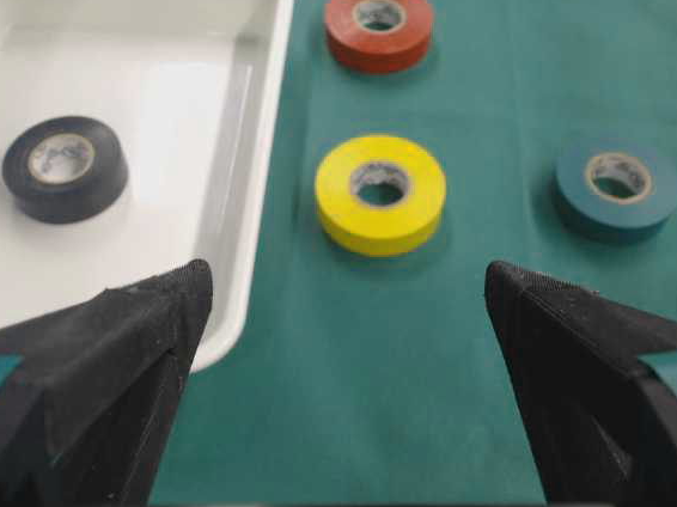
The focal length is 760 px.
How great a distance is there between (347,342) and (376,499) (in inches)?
3.24

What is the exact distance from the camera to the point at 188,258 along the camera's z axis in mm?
429

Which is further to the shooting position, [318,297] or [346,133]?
[346,133]

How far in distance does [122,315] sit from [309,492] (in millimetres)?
261

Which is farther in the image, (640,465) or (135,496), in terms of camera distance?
(135,496)

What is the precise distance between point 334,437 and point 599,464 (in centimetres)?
25.8

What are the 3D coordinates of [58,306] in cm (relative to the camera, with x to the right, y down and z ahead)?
(-15.2, 2.9, 41.2)

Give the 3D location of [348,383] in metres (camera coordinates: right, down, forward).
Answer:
(0.005, 0.066, 0.390)

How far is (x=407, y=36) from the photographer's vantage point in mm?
507

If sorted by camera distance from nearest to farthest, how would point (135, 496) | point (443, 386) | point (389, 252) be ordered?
point (135, 496)
point (443, 386)
point (389, 252)

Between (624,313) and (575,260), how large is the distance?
0.320 meters

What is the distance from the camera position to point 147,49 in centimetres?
52.4

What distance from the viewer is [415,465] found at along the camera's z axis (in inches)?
14.46

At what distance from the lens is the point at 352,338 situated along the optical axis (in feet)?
1.326

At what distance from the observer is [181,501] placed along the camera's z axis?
357 mm

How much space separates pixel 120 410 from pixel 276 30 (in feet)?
1.244

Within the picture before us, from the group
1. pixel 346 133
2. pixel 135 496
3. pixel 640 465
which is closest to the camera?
pixel 640 465

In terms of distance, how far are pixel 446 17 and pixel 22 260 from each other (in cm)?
33.2

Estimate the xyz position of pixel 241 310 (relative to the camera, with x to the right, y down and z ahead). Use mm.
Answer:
(-47, 27, 368)

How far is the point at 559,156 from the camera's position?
47.5cm

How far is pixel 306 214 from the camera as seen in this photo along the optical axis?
0.448 m

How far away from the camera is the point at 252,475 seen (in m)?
0.364
